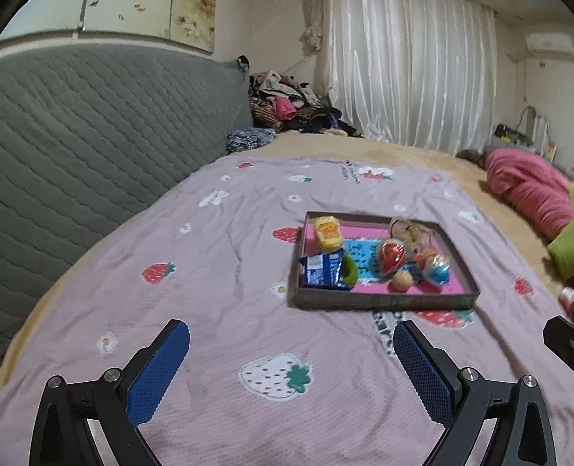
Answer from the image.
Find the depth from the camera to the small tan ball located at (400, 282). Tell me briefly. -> 33.9 cm, roughly.
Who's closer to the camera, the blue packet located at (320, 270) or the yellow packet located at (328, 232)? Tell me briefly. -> Looks like the blue packet.
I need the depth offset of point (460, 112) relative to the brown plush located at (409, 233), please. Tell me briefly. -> It's 166.6 cm farther away.
